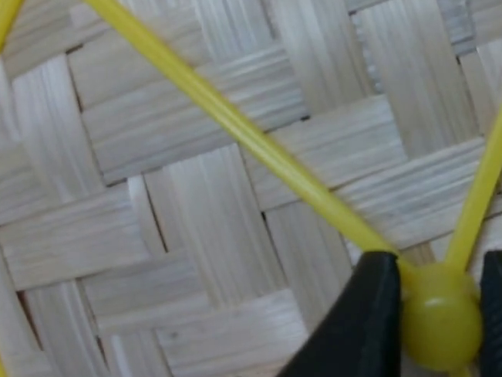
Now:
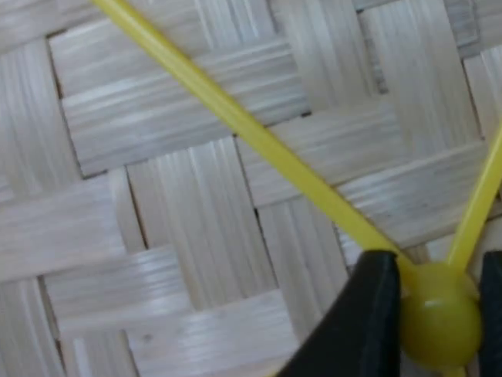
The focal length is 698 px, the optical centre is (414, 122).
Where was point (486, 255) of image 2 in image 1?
on the gripper
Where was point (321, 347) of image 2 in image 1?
on the gripper
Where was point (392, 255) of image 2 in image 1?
on the gripper
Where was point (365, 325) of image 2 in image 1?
on the gripper
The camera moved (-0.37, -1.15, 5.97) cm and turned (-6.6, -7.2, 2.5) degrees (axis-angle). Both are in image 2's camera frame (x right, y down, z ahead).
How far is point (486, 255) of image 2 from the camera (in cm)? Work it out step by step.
Match in image 1: it moves with the camera, so can't triangulate
Estimated depth: about 11.2 cm
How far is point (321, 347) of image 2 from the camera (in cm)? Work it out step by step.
Match in image 1: it moves with the camera, so can't triangulate
Estimated depth: about 8.5 cm
